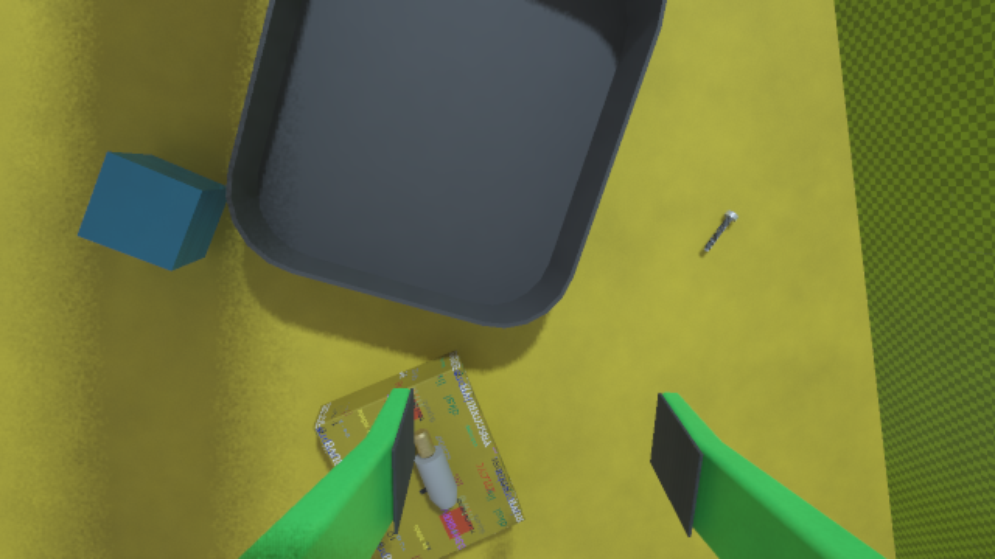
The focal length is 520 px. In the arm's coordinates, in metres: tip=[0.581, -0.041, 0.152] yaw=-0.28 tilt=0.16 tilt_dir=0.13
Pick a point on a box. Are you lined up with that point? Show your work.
Box: at (459, 444)
Where the gripper would land: (470, 298)
Offset right in the image ≈ -0.007 m
Offset up in the image ≈ -0.076 m
Image right, in the arm's axes = (cos(yaw), sin(yaw)) = (cos(-0.28), sin(-0.28)) = (0.961, -0.276)
Image up, in the arm's axes = (-sin(yaw), cos(yaw)) = (0.276, 0.961)
Move = offset right · image right + offset up · image up = -0.007 · (0.961, -0.276) + (-0.076) · (0.276, 0.961) = (-0.028, -0.071) m
Target = tip + move = (0.581, -0.041) + (-0.028, -0.071) = (0.553, -0.112) m
Distance to move = √((-0.028)² + (-0.071)²) = 0.076 m
Lined up (within 0.02 m)? 0.076 ≥ 0.02, so no
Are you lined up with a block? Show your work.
Block: at (153, 210)
Where the gripper would land: (470, 298)
Offset right in the image ≈ -0.141 m
Offset up in the image ≈ 0.049 m
Image right, in the arm's axes = (cos(yaw), sin(yaw)) = (cos(-0.28), sin(-0.28)) = (0.961, -0.276)
Image up, in the arm's axes = (-sin(yaw), cos(yaw)) = (0.276, 0.961)
Move = offset right · image right + offset up · image up = -0.141 · (0.961, -0.276) + 0.049 · (0.276, 0.961) = (-0.122, 0.086) m
Target = tip + move = (0.581, -0.041) + (-0.122, 0.086) = (0.459, 0.045) m
Distance to move = √((-0.122)² + 0.086²) = 0.149 m
Lined up (within 0.02 m)? 0.149 ≥ 0.02, so no
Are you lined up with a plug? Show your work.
Plug: at (434, 471)
Where the gripper would land: (470, 298)
Offset right in the image ≈ -0.021 m
Offset up in the image ≈ -0.081 m
Image right, in the arm's axes = (cos(yaw), sin(yaw)) = (cos(-0.28), sin(-0.28)) = (0.961, -0.276)
Image up, in the arm's axes = (-sin(yaw), cos(yaw)) = (0.276, 0.961)
Move = offset right · image right + offset up · image up = -0.021 · (0.961, -0.276) + (-0.081) · (0.276, 0.961) = (-0.043, -0.072) m
Target = tip + move = (0.581, -0.041) + (-0.043, -0.072) = (0.538, -0.113) m
Distance to move = √((-0.043)² + (-0.072)²) = 0.084 m
Lined up (within 0.02 m)? 0.084 ≥ 0.02, so no
